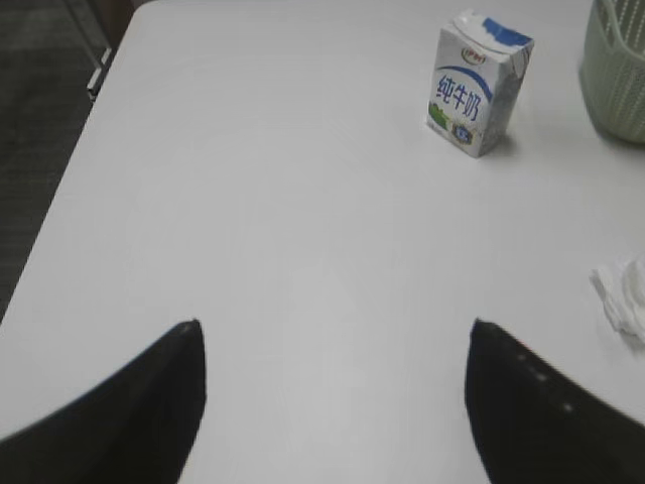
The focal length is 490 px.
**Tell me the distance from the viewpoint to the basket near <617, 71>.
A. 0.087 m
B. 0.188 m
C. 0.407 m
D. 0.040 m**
C.

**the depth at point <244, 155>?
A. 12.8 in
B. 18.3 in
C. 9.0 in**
B.

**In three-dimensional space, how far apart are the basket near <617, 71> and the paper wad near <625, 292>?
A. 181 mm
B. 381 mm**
A.

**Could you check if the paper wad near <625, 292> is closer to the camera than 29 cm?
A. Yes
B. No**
B.

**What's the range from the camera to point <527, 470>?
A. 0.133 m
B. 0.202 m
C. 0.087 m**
C.

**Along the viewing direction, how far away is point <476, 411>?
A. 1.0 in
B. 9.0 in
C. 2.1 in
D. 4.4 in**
D.

